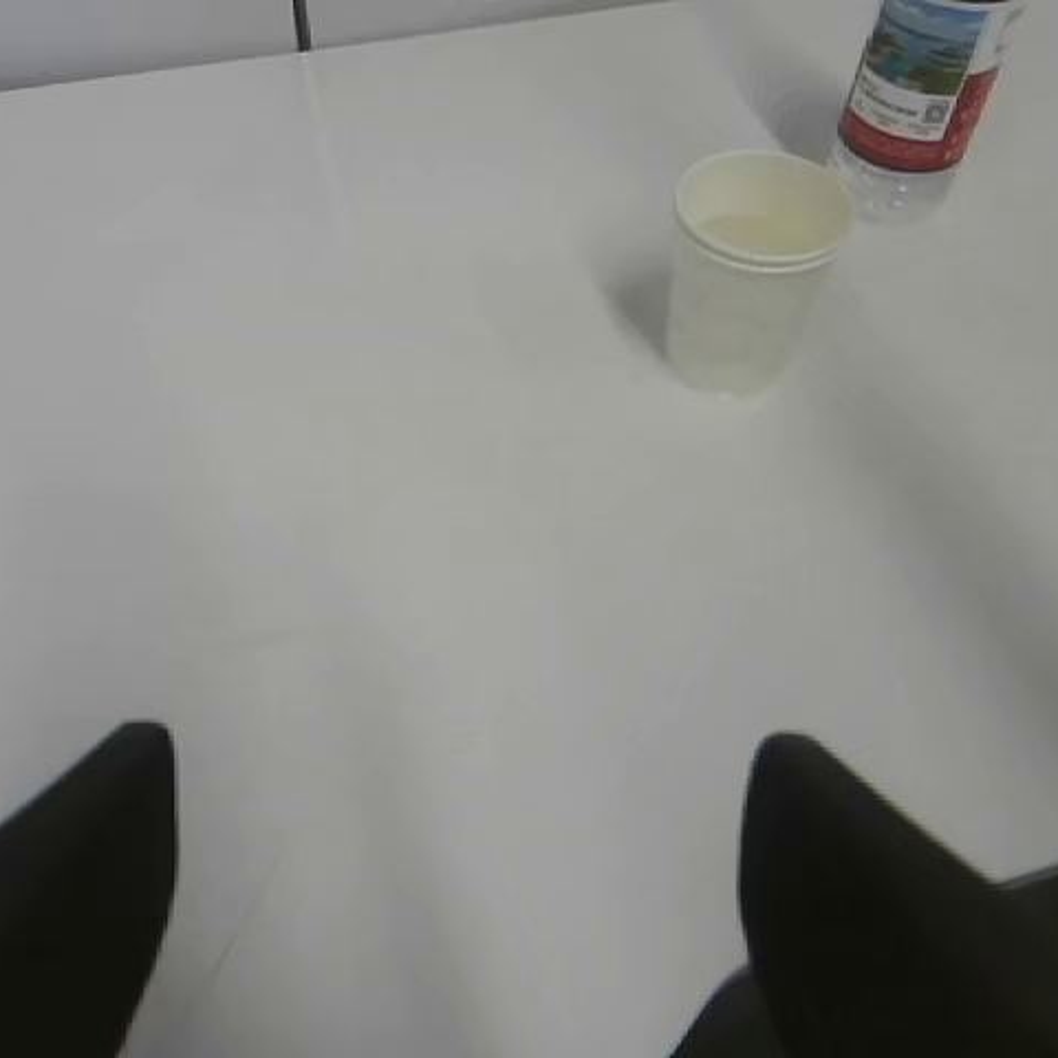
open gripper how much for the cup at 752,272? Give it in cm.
Approximately 5.9 cm
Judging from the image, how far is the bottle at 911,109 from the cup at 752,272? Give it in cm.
Approximately 16.1 cm
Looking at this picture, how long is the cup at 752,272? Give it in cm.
Approximately 10.4 cm
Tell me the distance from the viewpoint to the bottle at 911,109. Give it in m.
Approximately 0.511 m
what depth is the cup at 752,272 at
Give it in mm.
Approximately 424 mm
